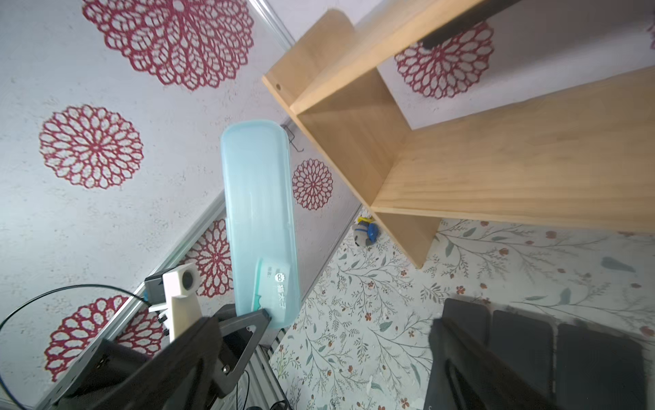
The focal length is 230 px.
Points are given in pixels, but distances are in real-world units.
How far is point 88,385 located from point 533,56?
0.78 meters

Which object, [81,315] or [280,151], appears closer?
[280,151]

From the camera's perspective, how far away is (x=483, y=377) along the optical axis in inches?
2.71

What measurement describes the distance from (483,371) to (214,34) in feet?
2.65

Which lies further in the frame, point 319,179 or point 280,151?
point 319,179

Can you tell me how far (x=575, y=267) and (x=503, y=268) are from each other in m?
0.09

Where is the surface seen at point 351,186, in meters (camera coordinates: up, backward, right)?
(0.024, -0.407, 0.048)

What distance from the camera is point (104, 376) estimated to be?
0.774ft

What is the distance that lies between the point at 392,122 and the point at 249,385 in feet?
2.45

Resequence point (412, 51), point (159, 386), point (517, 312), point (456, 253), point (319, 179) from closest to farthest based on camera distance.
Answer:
point (159, 386) < point (517, 312) < point (456, 253) < point (412, 51) < point (319, 179)

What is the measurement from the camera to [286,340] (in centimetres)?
66.4

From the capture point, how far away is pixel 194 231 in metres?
0.61

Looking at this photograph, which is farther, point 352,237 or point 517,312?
point 352,237

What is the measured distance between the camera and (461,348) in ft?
0.26

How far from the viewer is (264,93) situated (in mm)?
710

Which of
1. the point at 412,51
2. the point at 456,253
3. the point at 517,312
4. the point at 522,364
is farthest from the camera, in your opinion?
the point at 412,51

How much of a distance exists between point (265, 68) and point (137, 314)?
0.72 meters

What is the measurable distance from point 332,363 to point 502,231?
45.1 cm

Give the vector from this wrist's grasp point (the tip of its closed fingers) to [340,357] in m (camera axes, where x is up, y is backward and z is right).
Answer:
(-0.281, -0.424, 0.036)

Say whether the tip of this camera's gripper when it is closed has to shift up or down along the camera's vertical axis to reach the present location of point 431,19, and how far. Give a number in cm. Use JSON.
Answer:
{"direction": "up", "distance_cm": 16.7}

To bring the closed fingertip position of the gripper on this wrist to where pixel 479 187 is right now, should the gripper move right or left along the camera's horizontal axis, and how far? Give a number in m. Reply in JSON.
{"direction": "right", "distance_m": 0.203}

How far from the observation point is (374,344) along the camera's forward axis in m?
0.49

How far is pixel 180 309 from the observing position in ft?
0.88

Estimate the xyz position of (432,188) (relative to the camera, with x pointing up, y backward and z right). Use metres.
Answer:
(0.017, -0.354, 0.167)

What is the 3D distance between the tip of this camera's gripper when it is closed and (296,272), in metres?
0.17

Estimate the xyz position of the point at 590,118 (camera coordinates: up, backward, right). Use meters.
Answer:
(0.087, -0.259, 0.301)

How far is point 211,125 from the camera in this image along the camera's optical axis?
0.63m
